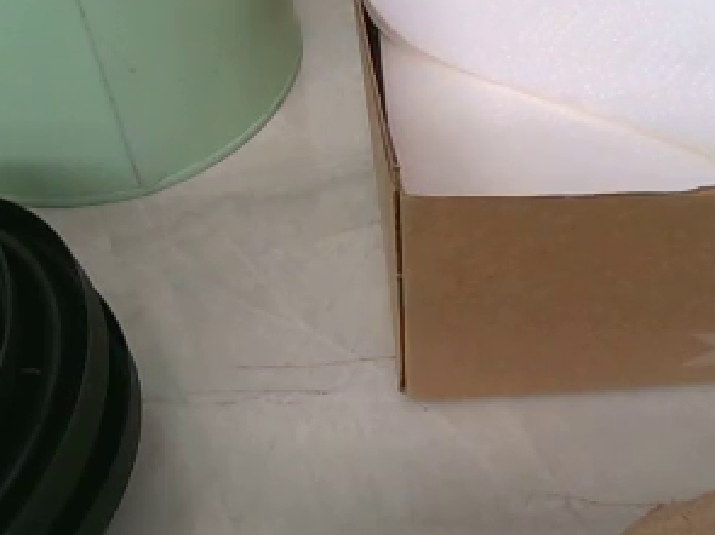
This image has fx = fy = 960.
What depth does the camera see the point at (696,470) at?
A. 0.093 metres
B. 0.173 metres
B.
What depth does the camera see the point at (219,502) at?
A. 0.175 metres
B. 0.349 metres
A.
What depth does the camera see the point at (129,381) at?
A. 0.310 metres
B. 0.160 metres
B.
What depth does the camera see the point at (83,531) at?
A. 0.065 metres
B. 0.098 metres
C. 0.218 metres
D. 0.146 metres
D.
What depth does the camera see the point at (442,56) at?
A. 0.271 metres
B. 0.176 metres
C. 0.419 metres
B.
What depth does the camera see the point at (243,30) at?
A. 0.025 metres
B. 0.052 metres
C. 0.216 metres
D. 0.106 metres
C.
